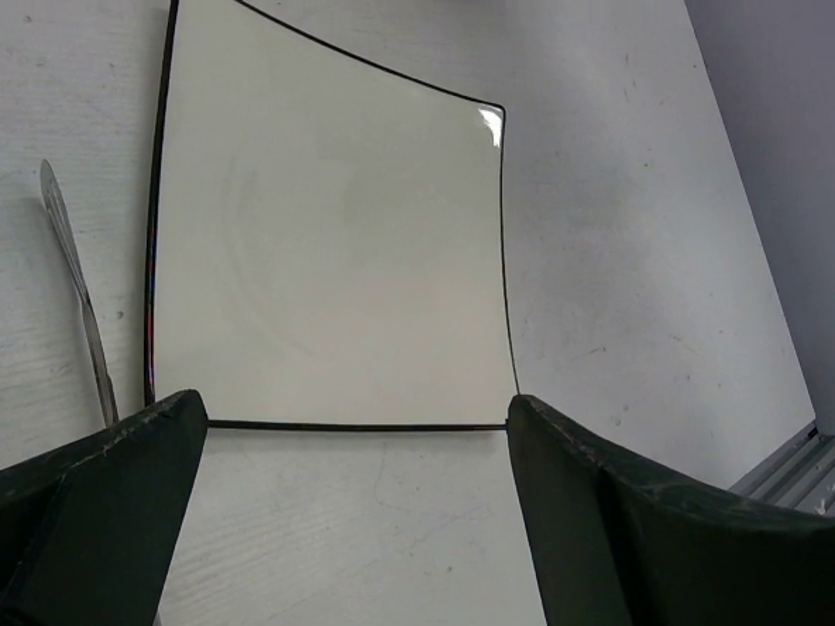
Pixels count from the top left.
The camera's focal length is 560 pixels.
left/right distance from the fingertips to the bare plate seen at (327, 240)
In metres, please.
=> left: 0.020
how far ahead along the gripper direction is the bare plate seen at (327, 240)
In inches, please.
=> 5.7
